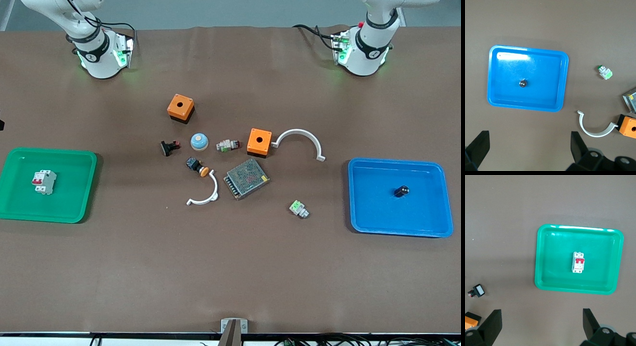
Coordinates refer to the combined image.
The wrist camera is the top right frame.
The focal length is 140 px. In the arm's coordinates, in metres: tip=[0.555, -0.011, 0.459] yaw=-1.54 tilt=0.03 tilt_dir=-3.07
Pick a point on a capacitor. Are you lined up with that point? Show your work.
Capacitor: at (522, 84)
Where the gripper would land: (536, 88)
Error right in the picture ≈ -0.055 m
Error up in the picture ≈ 0.027 m
Picture right, in the arm's axes = (cos(yaw), sin(yaw)) = (cos(-1.54), sin(-1.54)) = (0.031, -1.000)
Picture up, in the arm's axes = (-sin(yaw), cos(yaw)) = (1.000, 0.031)
Move = error right · picture right + error up · picture up = -0.055 · (0.031, -1.000) + 0.027 · (1.000, 0.031) = (0.025, 0.056) m
New position = tip + move = (0.555, -0.011) + (0.025, 0.056) = (0.580, 0.045) m
Distance to move = √(0.025² + 0.056²) = 0.061 m
Lined up (within 0.02 m)? 0.061 ≥ 0.02, so no
